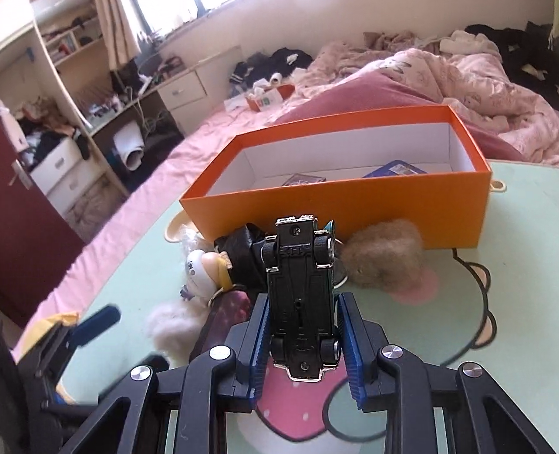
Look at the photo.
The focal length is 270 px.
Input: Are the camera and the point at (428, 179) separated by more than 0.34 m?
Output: nope
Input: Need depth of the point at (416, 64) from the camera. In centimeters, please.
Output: 48.5 cm
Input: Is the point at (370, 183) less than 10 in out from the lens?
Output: yep
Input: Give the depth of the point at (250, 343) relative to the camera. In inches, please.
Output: 3.2 in
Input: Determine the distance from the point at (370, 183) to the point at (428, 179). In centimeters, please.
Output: 4.2 cm
